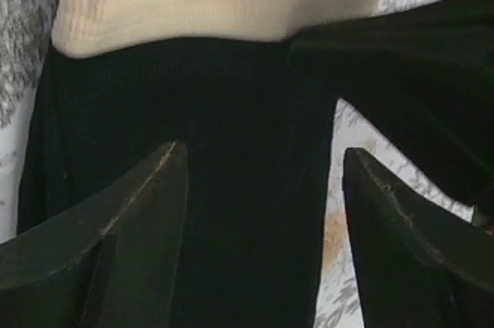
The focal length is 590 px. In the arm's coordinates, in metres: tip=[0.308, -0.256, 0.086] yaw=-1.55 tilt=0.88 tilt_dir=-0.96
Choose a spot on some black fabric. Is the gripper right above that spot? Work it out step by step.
Black fabric: pixel (252, 123)
Where the gripper would land: (132, 86)
Gap right in the image ≈ 0.047 m
Gap up in the image ≈ -0.029 m
Image right, in the arm's axes = (cos(yaw), sin(yaw)) = (cos(-1.55), sin(-1.55)) = (0.021, -1.000)
Image up, in the arm's axes = (-sin(yaw), cos(yaw)) = (1.000, 0.021)
Move = gap right * image right + gap up * image up = 0.047 * (0.021, -1.000) + (-0.029) * (1.000, 0.021) = (-0.028, -0.048) m
Target = tip + move = (0.308, -0.256) + (-0.028, -0.048) = (0.280, -0.304) m
Distance to move = sqrt((-0.028)^2 + (-0.048)^2) = 0.056 m
Lined up (within 0.02 m)? 0.056 >= 0.02, so no
